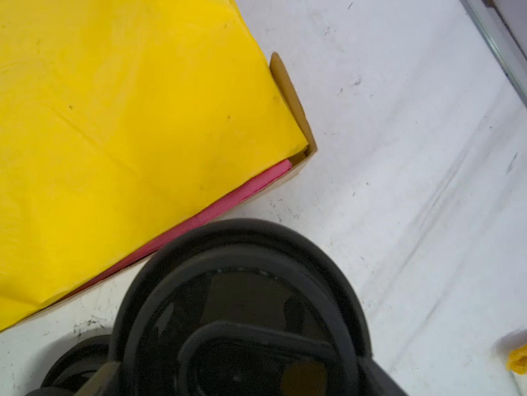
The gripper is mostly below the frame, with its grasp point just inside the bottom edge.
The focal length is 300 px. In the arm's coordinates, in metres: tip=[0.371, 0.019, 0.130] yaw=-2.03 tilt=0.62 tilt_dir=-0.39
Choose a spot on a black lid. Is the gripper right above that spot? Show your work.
Black lid: pixel (240, 361)
Going straight down, the gripper lands at: (237, 377)
Error right in the image ≈ 0.000 m
Error up in the image ≈ 0.006 m
Image right, in the arm's axes = (cos(yaw), sin(yaw)) = (cos(-2.03), sin(-2.03)) = (-0.443, -0.896)
Image up, in the arm's axes = (-sin(yaw), cos(yaw)) = (0.896, -0.443)
Move = error right × image right + error up × image up = 0.000 × (-0.443, -0.896) + 0.006 × (0.896, -0.443) = (0.005, -0.003) m
Goal = tip + move = (0.371, 0.019) + (0.005, -0.003) = (0.376, 0.016) m
Distance to move = √(0.005² + (-0.003)²) = 0.006 m
Lined up (within 0.02 m)? 0.006 < 0.02, so yes
